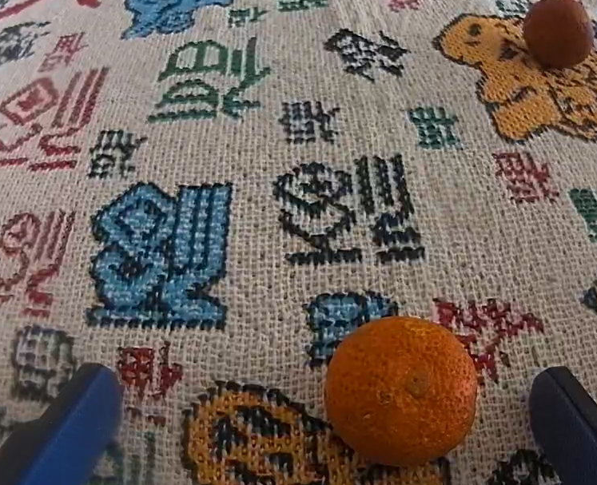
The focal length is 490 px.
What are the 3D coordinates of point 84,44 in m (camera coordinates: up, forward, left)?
(0.096, 0.212, 0.106)

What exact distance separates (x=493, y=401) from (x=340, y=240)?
0.198 ft

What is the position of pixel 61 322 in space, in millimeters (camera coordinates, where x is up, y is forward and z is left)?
(-23, 127, 67)

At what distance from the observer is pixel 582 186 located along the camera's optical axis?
0.479 ft

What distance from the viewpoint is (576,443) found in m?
0.08

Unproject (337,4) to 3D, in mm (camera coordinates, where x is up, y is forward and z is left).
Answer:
(113, 214, -18)

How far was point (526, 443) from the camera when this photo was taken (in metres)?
0.10

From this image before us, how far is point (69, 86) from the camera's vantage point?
191 millimetres

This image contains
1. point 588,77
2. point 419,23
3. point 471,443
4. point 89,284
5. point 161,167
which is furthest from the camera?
point 419,23

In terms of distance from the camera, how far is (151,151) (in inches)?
6.42

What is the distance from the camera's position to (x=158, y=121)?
0.566 ft

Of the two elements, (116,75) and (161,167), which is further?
(116,75)

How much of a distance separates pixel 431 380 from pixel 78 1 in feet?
0.89

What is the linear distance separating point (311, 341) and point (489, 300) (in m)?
0.05

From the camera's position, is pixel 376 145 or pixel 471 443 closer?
pixel 471 443

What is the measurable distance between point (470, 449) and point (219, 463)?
0.06 m

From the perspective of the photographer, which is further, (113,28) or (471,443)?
(113,28)

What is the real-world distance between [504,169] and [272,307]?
8.8 cm

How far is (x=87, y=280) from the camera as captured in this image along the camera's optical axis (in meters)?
0.13

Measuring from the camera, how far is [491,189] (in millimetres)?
146

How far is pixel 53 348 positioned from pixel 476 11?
0.747 feet

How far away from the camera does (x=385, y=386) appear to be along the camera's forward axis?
0.09 metres

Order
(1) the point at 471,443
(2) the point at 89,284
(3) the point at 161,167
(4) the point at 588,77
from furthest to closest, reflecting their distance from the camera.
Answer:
(4) the point at 588,77 → (3) the point at 161,167 → (2) the point at 89,284 → (1) the point at 471,443
